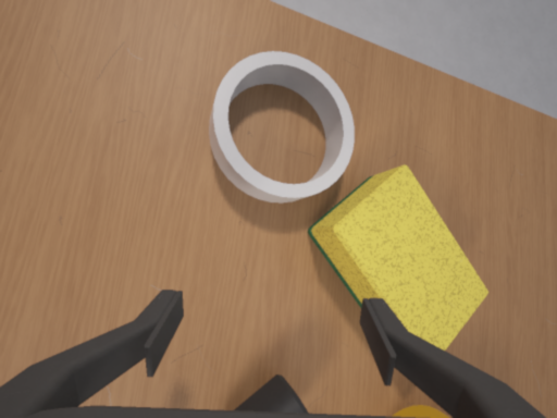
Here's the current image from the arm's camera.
Find the gripper-frame vertical offset from the pointing axis to the roll of tape near (314, 95). Give it in mm.
up by 87 millimetres

The sponge, left of the hand or right of it?
right

hmm, the roll of tape near (314, 95)... left of my hand or right?
right

In the approach direction, what's the distance between the fingertips and the roll of tape near (314, 95)? Give it in mm.
roughly 120 millimetres

